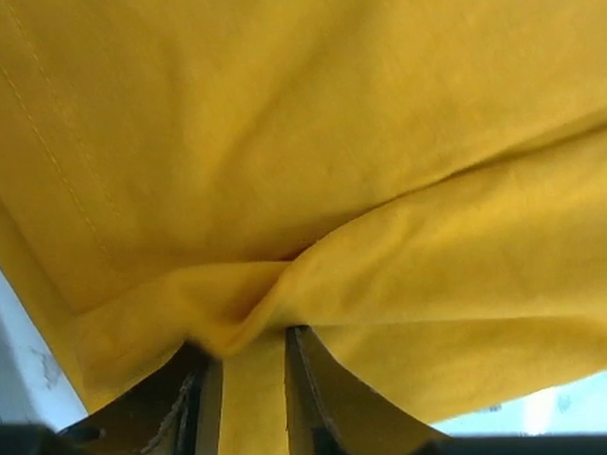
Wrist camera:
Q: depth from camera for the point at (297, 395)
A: It's roughly 12.6cm from the lens.
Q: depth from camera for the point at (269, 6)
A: It's roughly 12.1cm from the lens.
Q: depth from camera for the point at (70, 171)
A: It's roughly 12.4cm from the lens.
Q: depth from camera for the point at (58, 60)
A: It's roughly 11.6cm from the lens.
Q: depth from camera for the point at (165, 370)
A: It's roughly 10.0cm from the lens.
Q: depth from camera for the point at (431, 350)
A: It's roughly 16.7cm from the lens.
